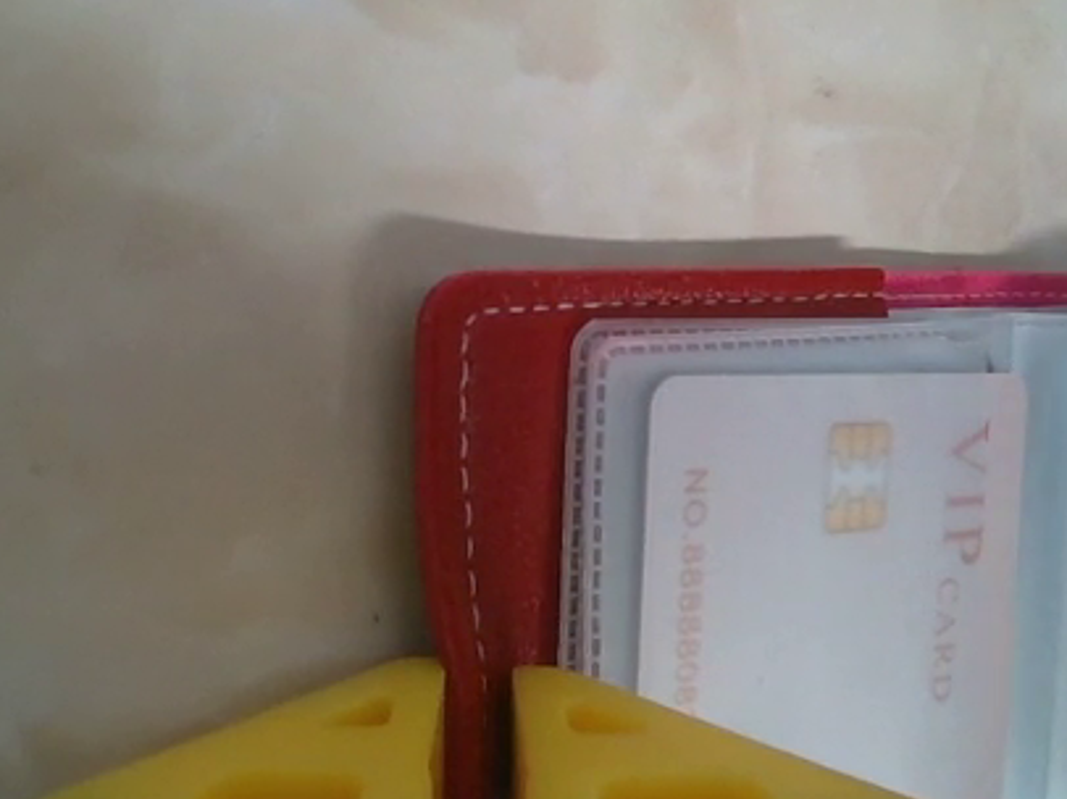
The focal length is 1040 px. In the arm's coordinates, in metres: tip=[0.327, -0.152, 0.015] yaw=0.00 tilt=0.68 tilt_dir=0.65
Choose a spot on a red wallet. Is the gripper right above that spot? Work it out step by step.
Red wallet: at (498, 329)
Where the gripper would land: (480, 714)
Error right in the image ≈ -0.002 m
Error up in the image ≈ 0.036 m
Image right, in the arm's axes = (cos(yaw), sin(yaw)) = (cos(0.00), sin(0.00)) = (1.000, 0.000)
Image up, in the arm's axes = (-sin(yaw), cos(yaw)) = (0.000, 1.000)
Move = error right × image right + error up × image up = -0.002 × (1.000, 0.000) + 0.036 × (0.000, 1.000) = (-0.002, 0.036) m
New position = tip + move = (0.327, -0.152) + (-0.002, 0.036) = (0.325, -0.116) m
Length of the move = √((-0.002)² + 0.036²) = 0.036 m
Lined up (within 0.02 m)? 0.036 ≥ 0.02, so no
